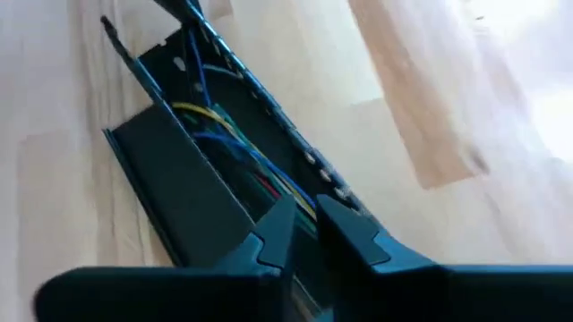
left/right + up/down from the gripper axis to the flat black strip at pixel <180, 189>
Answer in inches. Left by 3.3 inches, down by 1.3 inches
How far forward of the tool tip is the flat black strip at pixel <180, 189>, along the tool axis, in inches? About 3.4 inches
